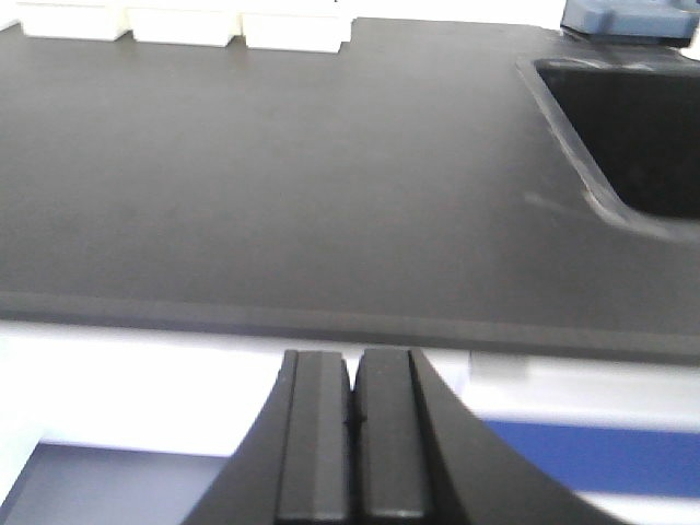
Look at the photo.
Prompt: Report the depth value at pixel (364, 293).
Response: 35.0 cm.

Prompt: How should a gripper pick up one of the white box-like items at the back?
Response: Gently, by its opposite sides, keeping it level.

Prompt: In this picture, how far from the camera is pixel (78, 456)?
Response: 105.7 cm.

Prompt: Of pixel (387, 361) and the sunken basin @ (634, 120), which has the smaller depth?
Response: Pixel (387, 361).

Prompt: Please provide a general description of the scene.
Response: The photo shows a broad, dark work surface with a black recessed basin on the right. White box-like items stand along the far edge, and a blue object is at the top right. Two dark gripper fingers extend into view from the bottom, in front of white and blue areas beneath the surface.

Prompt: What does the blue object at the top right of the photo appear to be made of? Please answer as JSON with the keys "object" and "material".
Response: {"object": "blue object at the top right", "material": "plastic"}

